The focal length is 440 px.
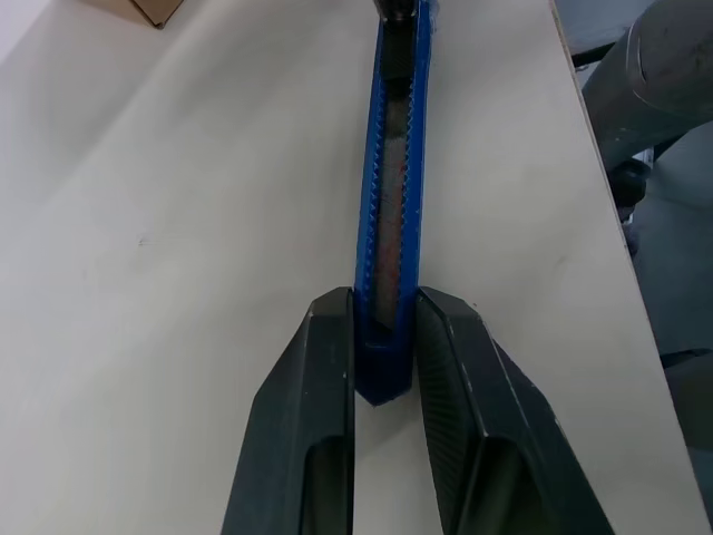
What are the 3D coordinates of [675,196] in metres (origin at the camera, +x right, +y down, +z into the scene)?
(0.585, -0.132, 0.787)

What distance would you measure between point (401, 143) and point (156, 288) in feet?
0.255

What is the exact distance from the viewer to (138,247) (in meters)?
0.131

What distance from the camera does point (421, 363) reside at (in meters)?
0.088

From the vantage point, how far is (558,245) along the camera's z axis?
9.1 cm

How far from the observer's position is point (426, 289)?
0.312 ft

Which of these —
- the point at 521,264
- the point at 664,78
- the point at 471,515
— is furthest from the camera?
the point at 664,78

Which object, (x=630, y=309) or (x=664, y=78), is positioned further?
(x=664, y=78)

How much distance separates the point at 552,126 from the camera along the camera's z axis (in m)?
0.100

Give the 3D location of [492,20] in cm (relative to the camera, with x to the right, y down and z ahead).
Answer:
(3.6, -6.5, 11.3)

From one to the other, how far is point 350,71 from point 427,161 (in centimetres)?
3.6

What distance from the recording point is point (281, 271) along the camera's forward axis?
0.355 ft

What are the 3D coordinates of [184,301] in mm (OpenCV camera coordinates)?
(-45, 9, 117)

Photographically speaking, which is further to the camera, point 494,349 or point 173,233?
point 173,233

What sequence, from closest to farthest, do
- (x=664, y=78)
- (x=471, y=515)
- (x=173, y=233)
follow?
(x=471, y=515), (x=173, y=233), (x=664, y=78)

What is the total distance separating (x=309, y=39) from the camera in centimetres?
13.2

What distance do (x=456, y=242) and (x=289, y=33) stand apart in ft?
0.295

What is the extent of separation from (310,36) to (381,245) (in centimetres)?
7.5

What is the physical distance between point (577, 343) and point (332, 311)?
0.155 ft

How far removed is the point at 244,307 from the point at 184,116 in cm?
7.4

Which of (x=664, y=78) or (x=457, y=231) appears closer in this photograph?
(x=457, y=231)

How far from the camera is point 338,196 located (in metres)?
0.109

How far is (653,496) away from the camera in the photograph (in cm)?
7.2
